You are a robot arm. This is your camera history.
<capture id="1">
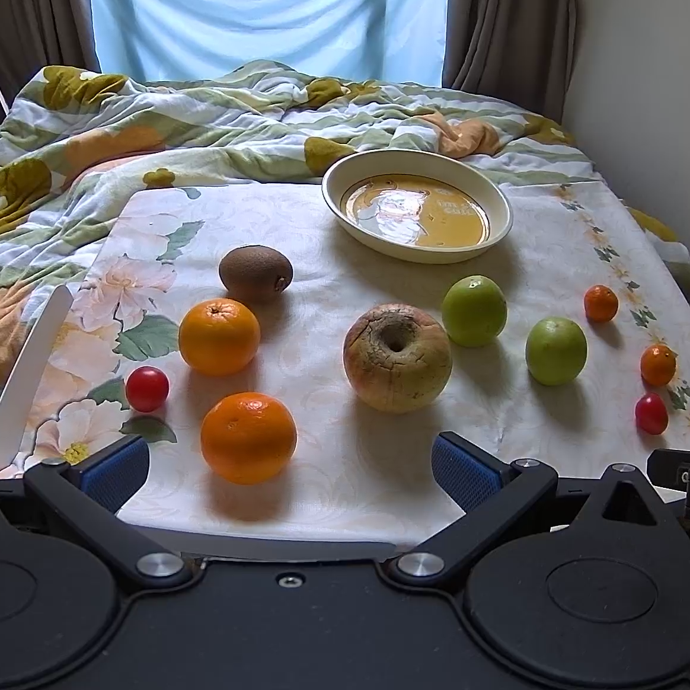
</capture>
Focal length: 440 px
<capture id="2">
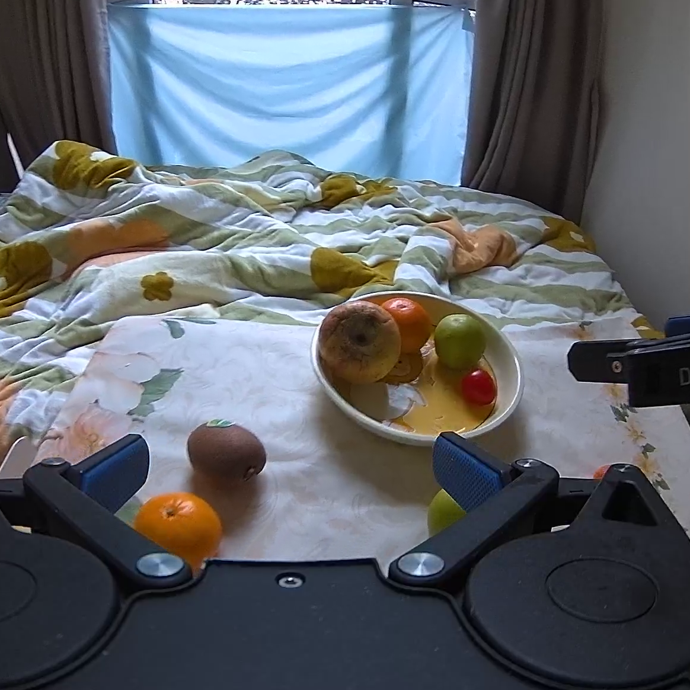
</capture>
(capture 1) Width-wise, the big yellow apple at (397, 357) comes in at 6.9 cm.
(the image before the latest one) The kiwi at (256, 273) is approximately 5.5 cm in width.
